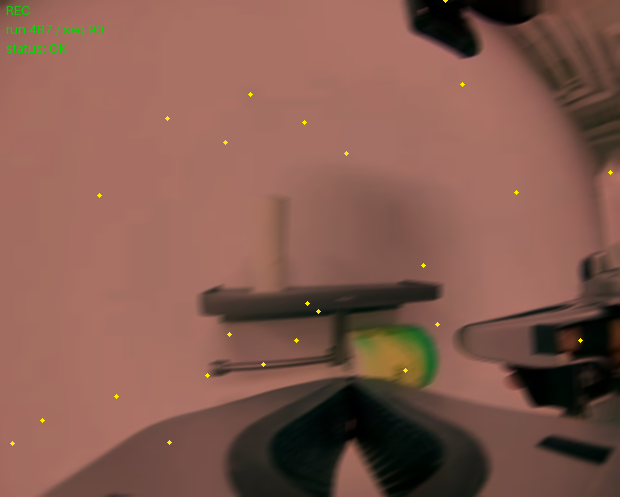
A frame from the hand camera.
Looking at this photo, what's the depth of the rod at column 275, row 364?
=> Around 22.0 cm.
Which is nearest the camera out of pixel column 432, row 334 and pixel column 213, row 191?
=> Pixel column 213, row 191, by the look of it.
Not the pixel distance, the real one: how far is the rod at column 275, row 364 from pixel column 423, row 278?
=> That's roughly 28.9 cm.
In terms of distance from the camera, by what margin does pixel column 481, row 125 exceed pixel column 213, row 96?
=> Close to 13.4 cm.
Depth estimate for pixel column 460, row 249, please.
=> Approximately 37.2 cm.
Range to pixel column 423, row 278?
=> Close to 34.8 cm.
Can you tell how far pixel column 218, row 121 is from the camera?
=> Maybe 30.0 cm.
